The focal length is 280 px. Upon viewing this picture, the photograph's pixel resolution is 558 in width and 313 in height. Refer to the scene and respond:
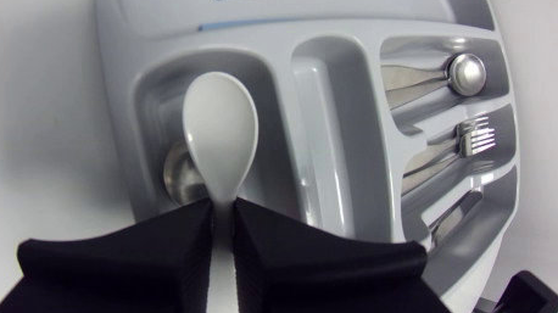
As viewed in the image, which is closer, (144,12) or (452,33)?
(144,12)

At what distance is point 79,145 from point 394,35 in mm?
174

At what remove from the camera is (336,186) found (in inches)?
6.19

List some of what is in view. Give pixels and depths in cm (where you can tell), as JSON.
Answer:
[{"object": "organizer", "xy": [122, 48], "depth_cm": 8.8}, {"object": "fork", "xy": [475, 139]}, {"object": "white spoon", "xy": [218, 139], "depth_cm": 9.5}, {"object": "metal spoon", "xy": [173, 174], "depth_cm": 10.3}]

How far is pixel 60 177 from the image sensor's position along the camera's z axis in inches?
4.15

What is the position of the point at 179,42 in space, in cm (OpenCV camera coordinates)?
(-3.8, -4.4, 9.6)

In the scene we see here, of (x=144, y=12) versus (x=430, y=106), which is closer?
(x=144, y=12)

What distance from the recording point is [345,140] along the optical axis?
0.147m

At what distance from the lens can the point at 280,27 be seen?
0.358 feet

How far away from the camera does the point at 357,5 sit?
0.595 ft

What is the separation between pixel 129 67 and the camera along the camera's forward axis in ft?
0.296

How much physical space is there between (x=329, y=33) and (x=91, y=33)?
0.392 feet

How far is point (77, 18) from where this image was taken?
0.103 m

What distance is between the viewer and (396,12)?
0.664ft

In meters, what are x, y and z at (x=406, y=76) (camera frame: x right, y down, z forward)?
(0.103, -0.060, 0.197)

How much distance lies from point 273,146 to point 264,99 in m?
0.021

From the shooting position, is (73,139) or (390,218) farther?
(390,218)

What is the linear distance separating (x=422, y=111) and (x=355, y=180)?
0.104m
